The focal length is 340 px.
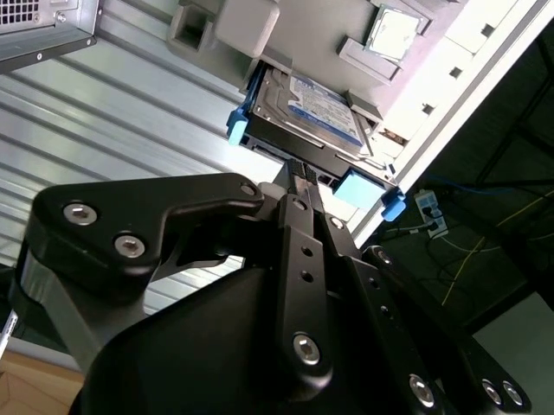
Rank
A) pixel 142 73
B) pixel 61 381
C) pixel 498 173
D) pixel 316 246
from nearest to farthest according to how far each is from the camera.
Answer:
pixel 316 246, pixel 142 73, pixel 61 381, pixel 498 173

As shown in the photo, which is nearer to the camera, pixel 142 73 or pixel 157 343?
pixel 157 343

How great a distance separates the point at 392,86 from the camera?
322 mm

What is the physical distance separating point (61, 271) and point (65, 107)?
1.182 feet

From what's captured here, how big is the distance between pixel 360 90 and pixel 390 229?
1162 mm

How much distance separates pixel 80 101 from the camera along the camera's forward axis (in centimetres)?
35.4

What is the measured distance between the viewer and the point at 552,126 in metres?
1.113

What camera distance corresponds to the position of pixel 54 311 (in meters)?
0.071

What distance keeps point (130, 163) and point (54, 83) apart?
107mm

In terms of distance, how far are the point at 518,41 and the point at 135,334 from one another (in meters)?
0.381

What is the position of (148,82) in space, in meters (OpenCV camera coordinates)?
(-0.127, -0.123, 0.340)

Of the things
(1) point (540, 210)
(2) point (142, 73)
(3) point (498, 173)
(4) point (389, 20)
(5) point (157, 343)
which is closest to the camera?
(5) point (157, 343)

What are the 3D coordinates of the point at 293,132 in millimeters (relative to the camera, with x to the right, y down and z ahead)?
(10, -42, 199)

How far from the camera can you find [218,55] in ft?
1.042

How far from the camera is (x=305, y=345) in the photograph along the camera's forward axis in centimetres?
6.7

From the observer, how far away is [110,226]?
0.240 ft

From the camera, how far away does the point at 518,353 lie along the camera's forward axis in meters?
1.479

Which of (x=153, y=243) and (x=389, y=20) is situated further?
(x=389, y=20)

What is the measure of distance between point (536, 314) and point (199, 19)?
1.781 meters

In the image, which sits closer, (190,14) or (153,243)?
(153,243)

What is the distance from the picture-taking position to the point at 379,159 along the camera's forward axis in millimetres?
233

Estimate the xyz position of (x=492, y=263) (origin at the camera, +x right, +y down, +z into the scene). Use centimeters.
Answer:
(93.3, 24.8, 146.5)
